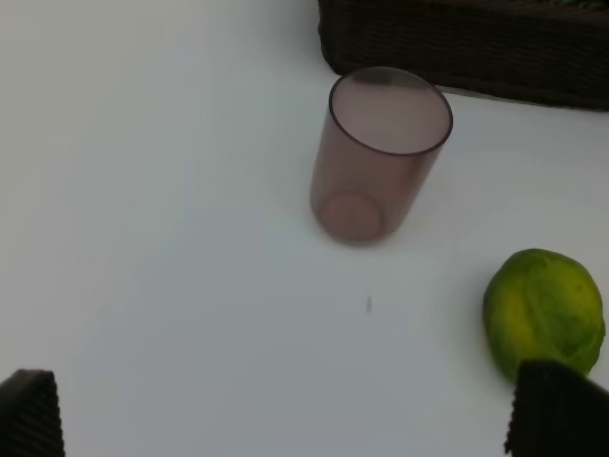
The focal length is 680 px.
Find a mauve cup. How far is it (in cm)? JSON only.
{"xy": [388, 126], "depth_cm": 40.6}
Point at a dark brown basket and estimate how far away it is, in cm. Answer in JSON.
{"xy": [427, 9], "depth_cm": 45.8}
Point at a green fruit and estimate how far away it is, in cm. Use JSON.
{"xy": [542, 301], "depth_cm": 36.3}
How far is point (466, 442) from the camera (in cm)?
36.7
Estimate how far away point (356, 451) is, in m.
0.357
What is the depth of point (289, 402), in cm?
36.9
